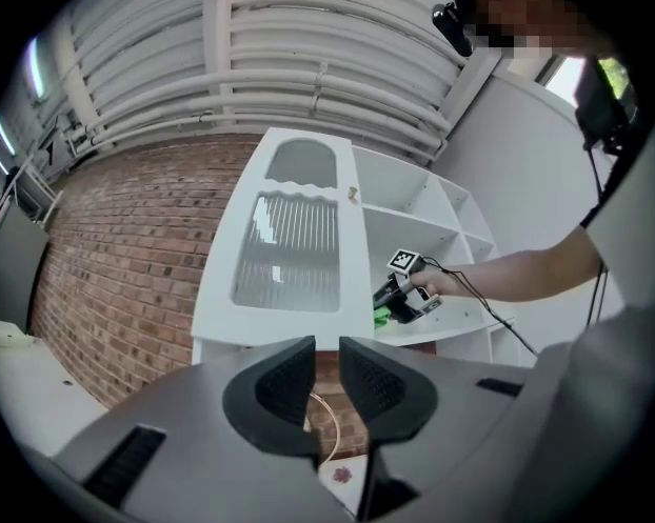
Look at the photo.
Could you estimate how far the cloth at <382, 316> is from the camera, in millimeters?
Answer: The camera is 375 mm from the cloth at <382, 316>.
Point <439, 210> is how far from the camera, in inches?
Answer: Somewhere near 21.8 in.
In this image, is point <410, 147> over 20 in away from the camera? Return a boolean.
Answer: True
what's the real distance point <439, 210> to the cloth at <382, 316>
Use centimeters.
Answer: Straight line: 50.1 cm.
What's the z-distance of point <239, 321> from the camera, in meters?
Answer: I'd say 0.221 m.
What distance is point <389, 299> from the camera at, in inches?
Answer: Maybe 14.9 in.
